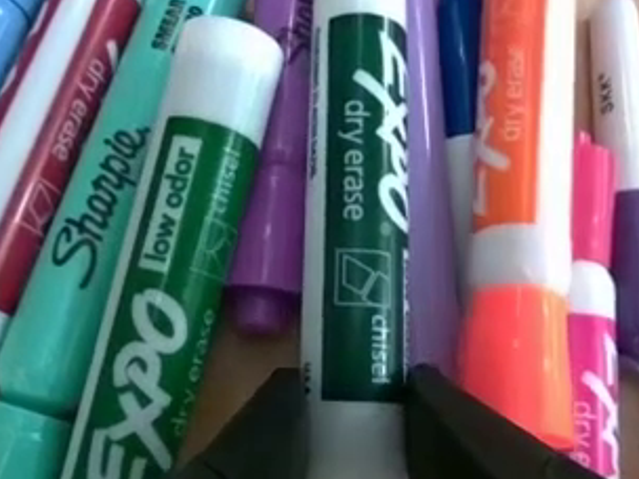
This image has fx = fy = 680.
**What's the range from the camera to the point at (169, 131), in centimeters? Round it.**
Approx. 11 centimeters.

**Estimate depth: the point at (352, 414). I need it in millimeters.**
Approx. 99 millimeters.

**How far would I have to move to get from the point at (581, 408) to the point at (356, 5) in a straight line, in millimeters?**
Approx. 78 millimeters.

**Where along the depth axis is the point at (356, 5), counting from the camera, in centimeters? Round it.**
Approx. 12 centimeters.

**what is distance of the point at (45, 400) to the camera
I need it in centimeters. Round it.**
Approx. 11 centimeters.

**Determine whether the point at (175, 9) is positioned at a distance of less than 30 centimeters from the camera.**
Yes.

